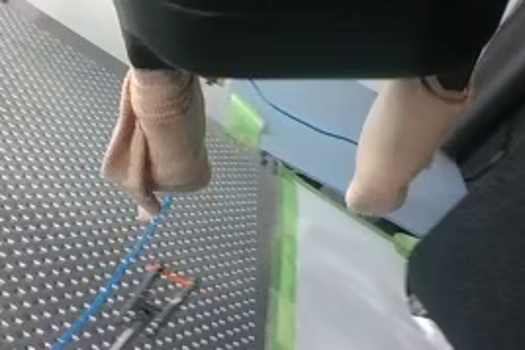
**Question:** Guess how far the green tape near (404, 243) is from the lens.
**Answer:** approximately 1.144 meters

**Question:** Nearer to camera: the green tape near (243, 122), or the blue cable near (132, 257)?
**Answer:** the blue cable

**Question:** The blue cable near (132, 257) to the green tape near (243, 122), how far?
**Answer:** approximately 0.494 meters

